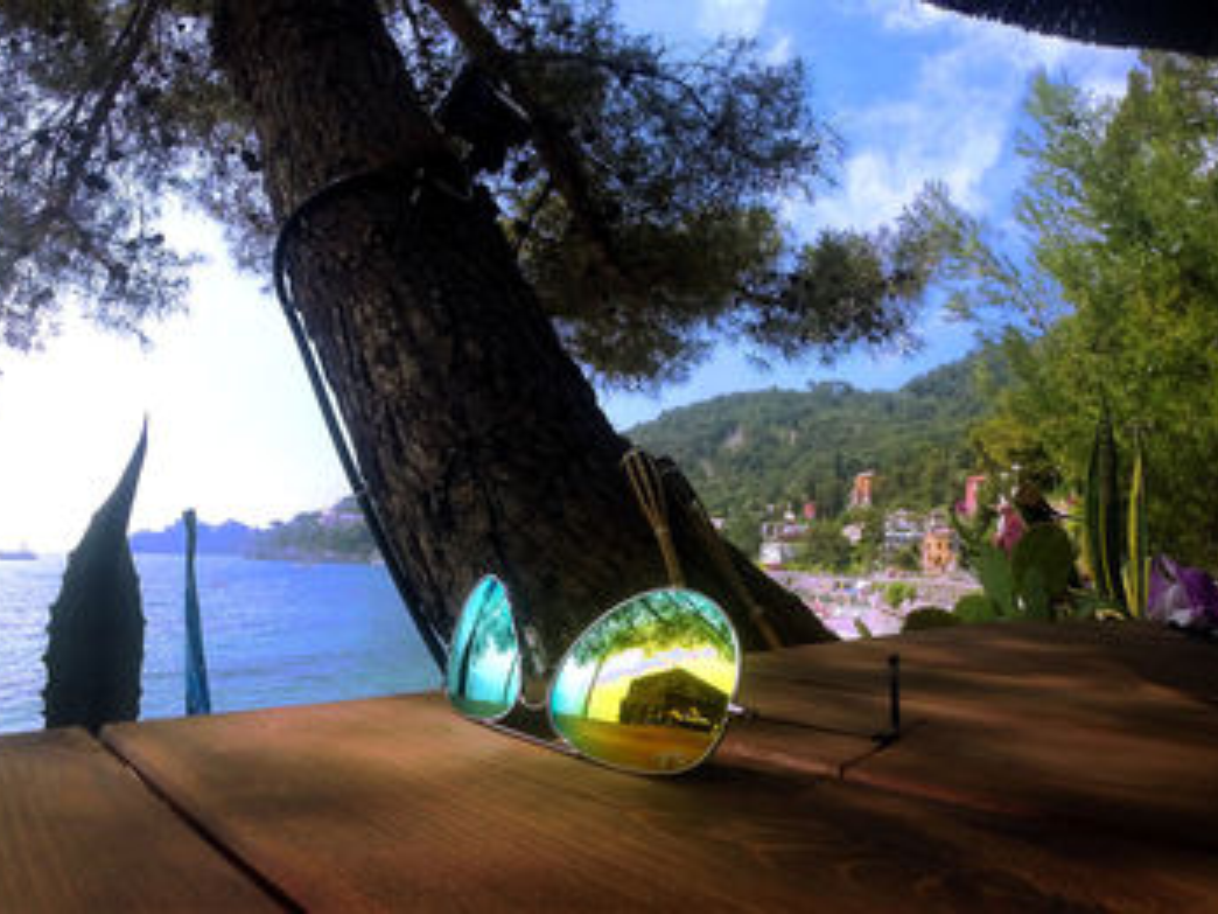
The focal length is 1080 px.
| the sunglasses range from camera (cm) | 43.1 |
